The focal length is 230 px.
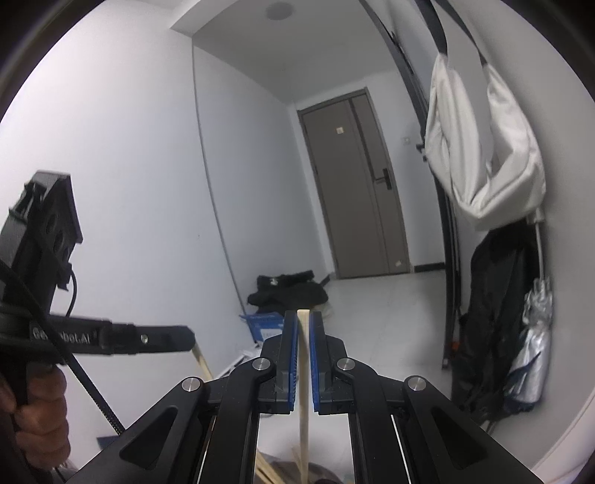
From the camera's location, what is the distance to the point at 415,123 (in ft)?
5.830

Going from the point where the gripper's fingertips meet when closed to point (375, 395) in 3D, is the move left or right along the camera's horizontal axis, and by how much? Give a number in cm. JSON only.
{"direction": "right", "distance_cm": 2.2}

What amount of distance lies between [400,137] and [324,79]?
43.80 inches

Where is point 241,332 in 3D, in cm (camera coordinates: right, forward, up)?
(-38.6, 132.4, -45.4)

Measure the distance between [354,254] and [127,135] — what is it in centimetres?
232.9

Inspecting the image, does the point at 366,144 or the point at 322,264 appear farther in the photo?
the point at 322,264

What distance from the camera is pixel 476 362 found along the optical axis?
0.945ft

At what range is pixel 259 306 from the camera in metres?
1.304

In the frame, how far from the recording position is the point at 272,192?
183.3cm

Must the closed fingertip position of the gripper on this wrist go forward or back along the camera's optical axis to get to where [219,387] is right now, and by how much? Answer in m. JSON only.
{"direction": "back", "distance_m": 0.059}

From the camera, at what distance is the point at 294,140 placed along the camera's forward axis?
7.624 ft

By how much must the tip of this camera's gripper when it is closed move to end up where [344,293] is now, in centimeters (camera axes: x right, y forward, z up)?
(38.8, 206.6, -29.9)

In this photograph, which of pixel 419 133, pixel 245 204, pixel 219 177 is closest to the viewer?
pixel 219 177

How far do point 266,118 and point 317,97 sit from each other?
0.774m

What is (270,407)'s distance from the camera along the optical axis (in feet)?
0.219

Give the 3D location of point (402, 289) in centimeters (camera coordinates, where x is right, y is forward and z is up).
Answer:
(87.9, 191.0, -27.5)

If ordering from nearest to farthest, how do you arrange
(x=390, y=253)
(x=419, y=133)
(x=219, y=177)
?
(x=219, y=177), (x=419, y=133), (x=390, y=253)

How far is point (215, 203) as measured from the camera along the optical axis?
127.0cm

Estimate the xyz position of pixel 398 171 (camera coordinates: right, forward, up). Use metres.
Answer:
(0.934, 2.023, 0.862)

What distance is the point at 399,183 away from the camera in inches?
80.90

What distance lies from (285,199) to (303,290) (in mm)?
961

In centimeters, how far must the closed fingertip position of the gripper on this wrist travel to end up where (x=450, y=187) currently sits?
30.6

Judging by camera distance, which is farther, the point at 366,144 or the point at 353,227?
the point at 353,227

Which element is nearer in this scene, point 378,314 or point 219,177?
point 219,177

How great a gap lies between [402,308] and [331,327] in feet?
1.793

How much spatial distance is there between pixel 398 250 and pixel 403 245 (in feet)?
0.244

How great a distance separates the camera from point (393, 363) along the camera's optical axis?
1039 millimetres
